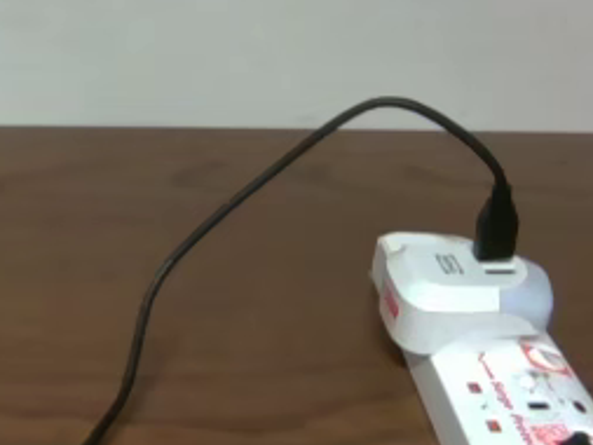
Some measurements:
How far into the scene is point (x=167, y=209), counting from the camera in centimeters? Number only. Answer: 49.0
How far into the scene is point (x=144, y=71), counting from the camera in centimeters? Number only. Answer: 59.3
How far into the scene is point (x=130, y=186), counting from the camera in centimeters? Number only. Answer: 51.6
